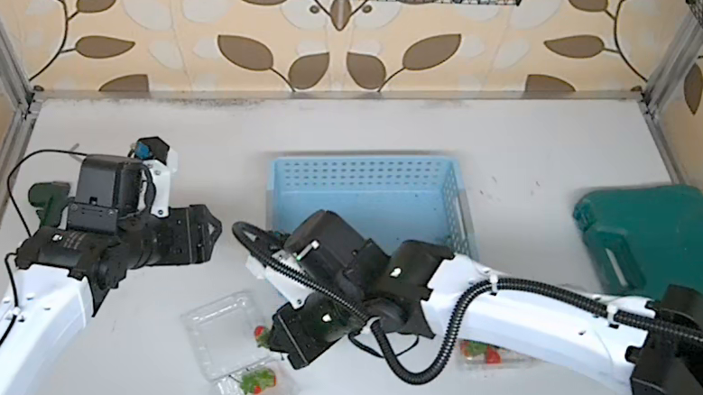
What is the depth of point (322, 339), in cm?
72.7
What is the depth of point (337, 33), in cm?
116.5
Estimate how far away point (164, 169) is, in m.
0.769
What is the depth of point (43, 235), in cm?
59.8
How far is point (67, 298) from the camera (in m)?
0.545
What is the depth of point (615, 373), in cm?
47.7
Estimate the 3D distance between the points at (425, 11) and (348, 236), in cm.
60.8
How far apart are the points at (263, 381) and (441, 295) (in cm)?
38.6
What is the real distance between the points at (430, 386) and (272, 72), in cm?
79.5
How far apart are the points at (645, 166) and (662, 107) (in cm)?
17.2
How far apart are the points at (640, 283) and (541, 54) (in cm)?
44.8
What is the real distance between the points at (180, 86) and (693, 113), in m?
0.933
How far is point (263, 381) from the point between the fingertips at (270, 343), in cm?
8.7
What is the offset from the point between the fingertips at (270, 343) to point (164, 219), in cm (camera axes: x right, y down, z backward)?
-11.7, -15.8, 6.6
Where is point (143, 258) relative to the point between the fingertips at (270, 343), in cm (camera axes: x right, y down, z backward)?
-12.9, -12.1, 11.4
